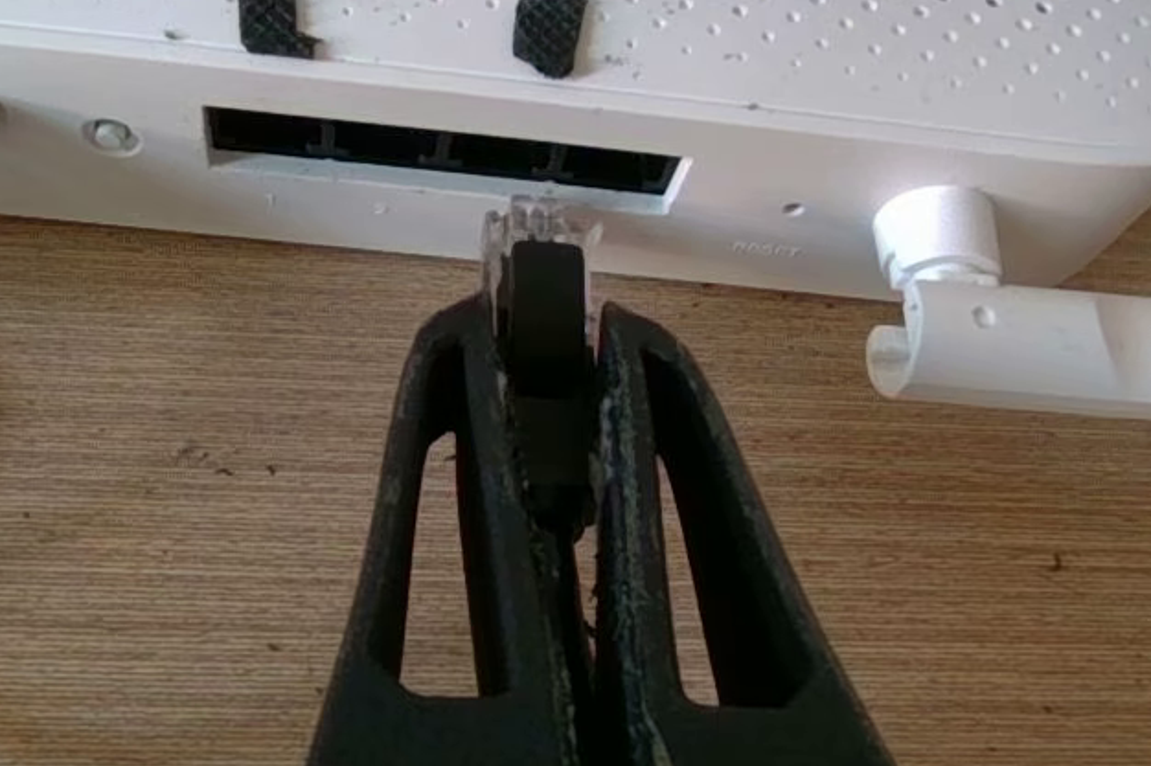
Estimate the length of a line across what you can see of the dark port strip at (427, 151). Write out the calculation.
Physical size ≈ 5.6 cm
Opposite edges: (206, 132), (675, 174)
Size in the image = √((675 - 206)² + (174 - 132)²) = 471 px
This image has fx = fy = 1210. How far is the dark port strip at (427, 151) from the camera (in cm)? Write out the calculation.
Depth = focal length · physical size / size in the image = 1210 · 5.6 / 471 = 14.4 cm
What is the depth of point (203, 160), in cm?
14.3
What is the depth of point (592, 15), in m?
0.14
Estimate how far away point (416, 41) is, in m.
0.13
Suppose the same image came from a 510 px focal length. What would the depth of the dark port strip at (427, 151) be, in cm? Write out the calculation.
Depth = focal length · physical size / size in the image = 510 · 5.6 / 471 = 6.1 cm
